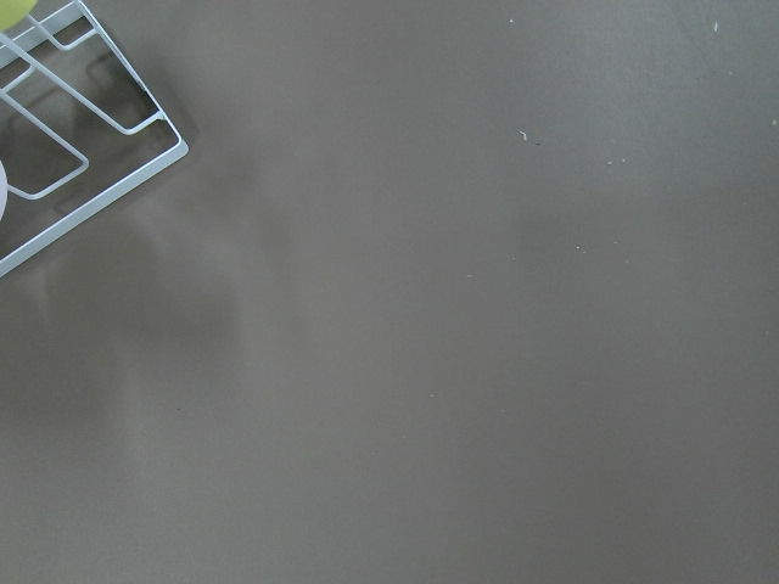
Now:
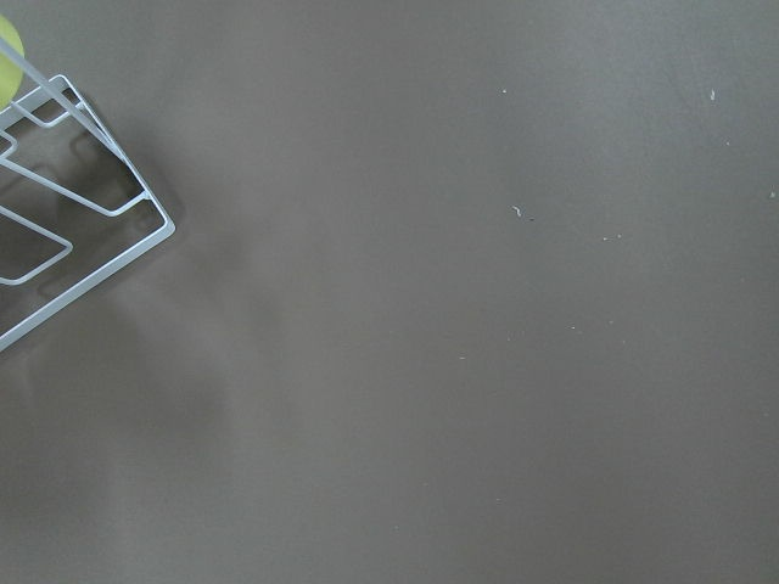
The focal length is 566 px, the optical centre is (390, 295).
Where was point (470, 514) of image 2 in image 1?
[476, 423]
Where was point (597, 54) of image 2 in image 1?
out of view
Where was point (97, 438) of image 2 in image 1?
[112, 348]
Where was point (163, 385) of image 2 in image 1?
[177, 298]
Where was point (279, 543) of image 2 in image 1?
[289, 449]
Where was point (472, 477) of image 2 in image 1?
[478, 389]
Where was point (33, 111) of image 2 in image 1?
[54, 34]
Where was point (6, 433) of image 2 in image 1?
[23, 343]
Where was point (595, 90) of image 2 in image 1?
[601, 21]
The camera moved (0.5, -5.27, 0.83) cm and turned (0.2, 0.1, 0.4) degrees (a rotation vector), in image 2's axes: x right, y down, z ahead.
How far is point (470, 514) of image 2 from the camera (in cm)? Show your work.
Same point in image 1: (476, 423)
Lens distortion: small
Without the rotation = (476, 423) rotated by (-0.2, -0.1, -0.4) degrees = (476, 424)
Parallax in y = 424 - 514 = -90 px
Pixels from centre = 424 - 295 = 129 px
Depth = (focal length · move down - pixels from centre · move ahead) / parallax = (566 · (-5.27) - 129 · 0.83) / (-90) = (-2982.82 - 107.07) / (-90) = -3089.89 / (-90) = 34.3 cm
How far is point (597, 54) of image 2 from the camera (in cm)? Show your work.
Same point in image 1: out of view, so can't triangulate
Depth by eye ≈ 40.3 cm
